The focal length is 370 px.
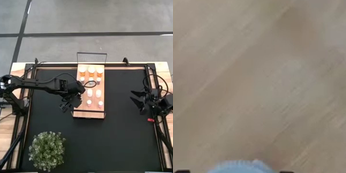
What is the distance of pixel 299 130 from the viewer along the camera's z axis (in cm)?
15.3

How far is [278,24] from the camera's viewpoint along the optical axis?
0.158 m

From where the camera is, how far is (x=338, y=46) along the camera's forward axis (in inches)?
6.09

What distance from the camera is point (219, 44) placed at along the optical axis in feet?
0.522

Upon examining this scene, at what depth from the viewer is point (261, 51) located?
0.157m

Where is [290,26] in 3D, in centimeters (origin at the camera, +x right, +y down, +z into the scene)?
(1.1, -2.4, 15.7)

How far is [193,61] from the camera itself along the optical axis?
6.29 inches

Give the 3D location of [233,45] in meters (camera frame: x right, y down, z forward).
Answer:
(-0.012, -0.017, 0.159)

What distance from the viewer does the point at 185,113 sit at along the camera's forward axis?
0.158 metres

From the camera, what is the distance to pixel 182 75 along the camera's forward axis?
160 millimetres

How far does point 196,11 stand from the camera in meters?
0.161

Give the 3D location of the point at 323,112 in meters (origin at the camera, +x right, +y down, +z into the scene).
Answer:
(0.024, 0.011, 0.153)

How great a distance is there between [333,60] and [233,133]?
49 millimetres
